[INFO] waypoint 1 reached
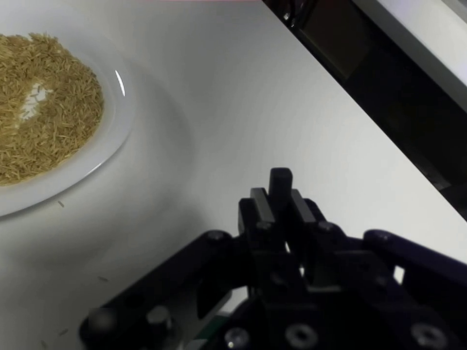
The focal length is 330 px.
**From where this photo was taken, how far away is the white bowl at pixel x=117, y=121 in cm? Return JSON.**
{"result_cm": 30.4}

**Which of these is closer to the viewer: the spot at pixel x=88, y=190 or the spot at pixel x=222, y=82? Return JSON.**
{"result": "spot at pixel x=88, y=190"}

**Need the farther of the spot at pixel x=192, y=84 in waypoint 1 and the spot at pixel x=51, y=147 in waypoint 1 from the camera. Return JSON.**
{"result": "spot at pixel x=192, y=84 in waypoint 1"}

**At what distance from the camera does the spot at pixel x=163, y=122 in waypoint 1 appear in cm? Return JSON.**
{"result_cm": 33.4}

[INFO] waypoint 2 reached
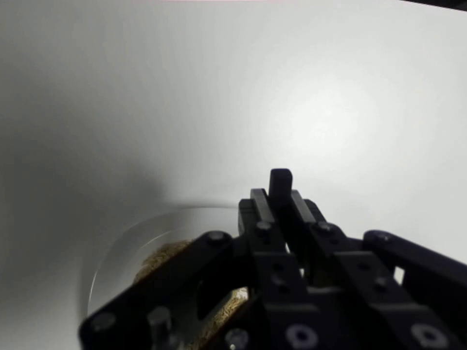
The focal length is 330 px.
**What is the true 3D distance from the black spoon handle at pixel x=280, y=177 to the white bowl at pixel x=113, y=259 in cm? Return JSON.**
{"result_cm": 18.2}

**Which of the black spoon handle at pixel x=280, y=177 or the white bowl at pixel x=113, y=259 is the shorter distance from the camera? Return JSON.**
{"result": "black spoon handle"}

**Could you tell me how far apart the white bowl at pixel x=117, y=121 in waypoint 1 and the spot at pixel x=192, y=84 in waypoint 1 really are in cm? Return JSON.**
{"result_cm": 9.6}

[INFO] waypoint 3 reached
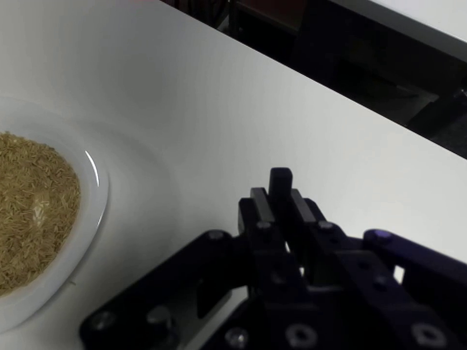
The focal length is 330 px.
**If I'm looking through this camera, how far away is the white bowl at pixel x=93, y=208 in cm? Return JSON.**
{"result_cm": 31.5}

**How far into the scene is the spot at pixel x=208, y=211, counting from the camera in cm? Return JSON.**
{"result_cm": 33.5}

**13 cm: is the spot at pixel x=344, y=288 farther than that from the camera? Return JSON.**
{"result": false}

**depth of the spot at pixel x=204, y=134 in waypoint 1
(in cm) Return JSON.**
{"result_cm": 33.7}

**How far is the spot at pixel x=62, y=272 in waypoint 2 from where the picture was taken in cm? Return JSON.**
{"result_cm": 29.3}

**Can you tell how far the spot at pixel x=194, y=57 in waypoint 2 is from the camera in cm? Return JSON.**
{"result_cm": 28.7}

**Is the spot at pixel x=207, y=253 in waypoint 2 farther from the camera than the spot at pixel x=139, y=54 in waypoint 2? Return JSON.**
{"result": false}

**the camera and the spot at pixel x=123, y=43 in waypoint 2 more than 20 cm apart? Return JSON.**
{"result": true}

